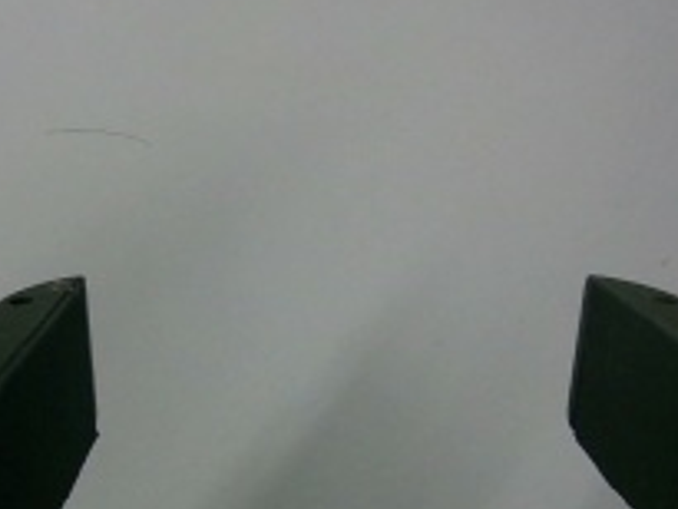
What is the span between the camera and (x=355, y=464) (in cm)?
15.7

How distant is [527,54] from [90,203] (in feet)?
0.446

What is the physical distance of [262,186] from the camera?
19.4 cm

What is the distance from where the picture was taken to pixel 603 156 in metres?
0.204

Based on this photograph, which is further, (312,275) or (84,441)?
(312,275)

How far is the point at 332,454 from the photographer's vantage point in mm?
157

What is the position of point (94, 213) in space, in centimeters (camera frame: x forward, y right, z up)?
(18.8, -6.6, 1.1)

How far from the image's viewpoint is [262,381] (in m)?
0.165

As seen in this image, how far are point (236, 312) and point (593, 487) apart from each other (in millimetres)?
89

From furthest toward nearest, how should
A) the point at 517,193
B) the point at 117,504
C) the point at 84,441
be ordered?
the point at 517,193
the point at 117,504
the point at 84,441

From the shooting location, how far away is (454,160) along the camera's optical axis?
201 mm

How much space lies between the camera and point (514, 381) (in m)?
0.168

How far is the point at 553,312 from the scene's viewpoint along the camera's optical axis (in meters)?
0.178

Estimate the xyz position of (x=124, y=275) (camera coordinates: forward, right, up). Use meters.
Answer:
(0.178, -0.055, -0.006)

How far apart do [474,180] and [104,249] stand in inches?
3.94

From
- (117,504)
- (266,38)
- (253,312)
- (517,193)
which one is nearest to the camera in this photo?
(117,504)

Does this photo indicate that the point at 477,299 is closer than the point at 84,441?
No

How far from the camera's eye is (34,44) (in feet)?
0.720

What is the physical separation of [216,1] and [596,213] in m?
0.134

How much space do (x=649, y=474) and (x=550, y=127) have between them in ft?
0.453

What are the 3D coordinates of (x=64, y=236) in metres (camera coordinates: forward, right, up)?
(0.184, -0.072, 0.005)

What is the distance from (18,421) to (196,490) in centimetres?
8.4

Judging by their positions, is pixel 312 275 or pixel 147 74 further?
pixel 147 74
